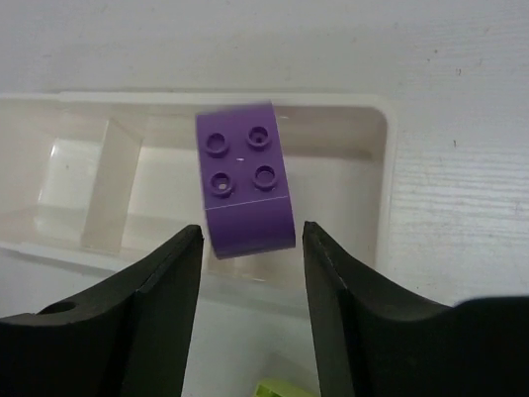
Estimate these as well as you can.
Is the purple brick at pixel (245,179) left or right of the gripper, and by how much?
0.2 cm to the left
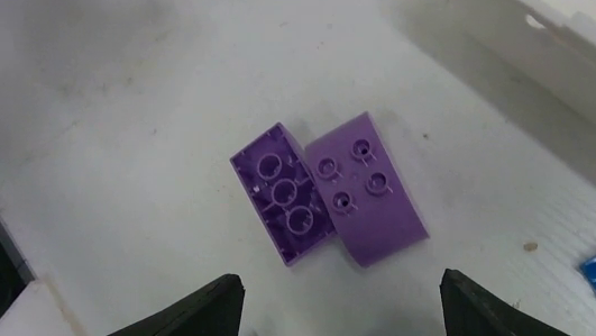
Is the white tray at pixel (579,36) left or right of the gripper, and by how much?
7.6 cm to the right
